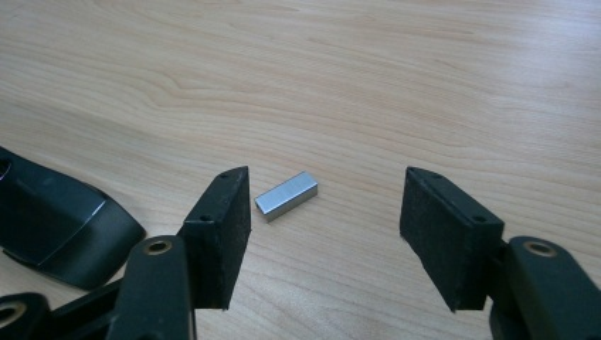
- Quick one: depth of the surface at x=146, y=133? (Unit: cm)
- Estimated at 22.4 centimeters.
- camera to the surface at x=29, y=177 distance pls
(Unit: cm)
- Approximately 18.4 centimeters.
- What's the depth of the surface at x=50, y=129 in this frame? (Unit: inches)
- Around 9.2 inches.
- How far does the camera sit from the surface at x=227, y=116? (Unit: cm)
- Its depth is about 23.0 centimeters.
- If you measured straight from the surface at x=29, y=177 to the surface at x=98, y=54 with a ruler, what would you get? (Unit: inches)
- The distance is about 6.6 inches.
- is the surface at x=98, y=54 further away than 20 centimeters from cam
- yes
